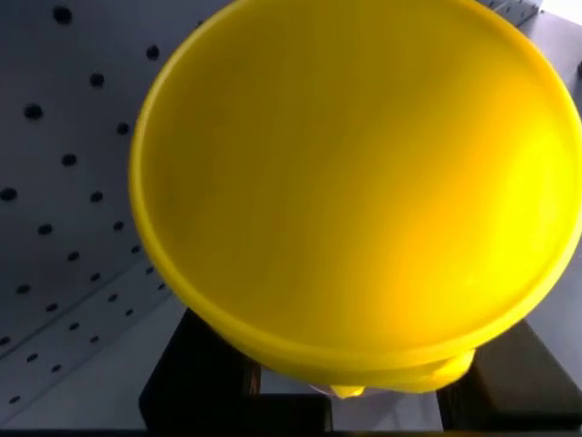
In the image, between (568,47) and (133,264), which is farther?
(568,47)

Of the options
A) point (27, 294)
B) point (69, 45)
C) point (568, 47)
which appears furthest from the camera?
point (568, 47)

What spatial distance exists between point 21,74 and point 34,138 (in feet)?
0.090

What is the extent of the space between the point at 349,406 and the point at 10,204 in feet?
0.664

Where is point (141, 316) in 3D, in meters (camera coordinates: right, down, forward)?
(-0.100, 0.066, 0.269)

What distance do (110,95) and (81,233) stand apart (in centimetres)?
7.6

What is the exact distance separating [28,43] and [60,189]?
67mm

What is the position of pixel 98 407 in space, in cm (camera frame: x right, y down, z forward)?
(-11.3, 11.2, 23.5)

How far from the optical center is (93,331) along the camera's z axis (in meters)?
0.253

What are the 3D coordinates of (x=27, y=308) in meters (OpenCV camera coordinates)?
(-0.141, 0.049, 0.216)

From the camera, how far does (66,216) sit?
0.670 feet

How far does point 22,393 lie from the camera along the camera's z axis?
0.240m

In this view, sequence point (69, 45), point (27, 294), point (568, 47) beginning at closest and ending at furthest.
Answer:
1. point (69, 45)
2. point (27, 294)
3. point (568, 47)

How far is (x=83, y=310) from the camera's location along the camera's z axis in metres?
0.239

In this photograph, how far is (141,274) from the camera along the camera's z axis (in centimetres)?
25.6

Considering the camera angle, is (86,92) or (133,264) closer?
(86,92)

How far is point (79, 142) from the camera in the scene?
190 mm

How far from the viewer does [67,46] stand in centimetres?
16.6

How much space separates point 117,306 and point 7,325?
2.23 inches

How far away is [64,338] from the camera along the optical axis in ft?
0.791

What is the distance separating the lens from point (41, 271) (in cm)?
21.0

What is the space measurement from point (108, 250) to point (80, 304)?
1.46 inches
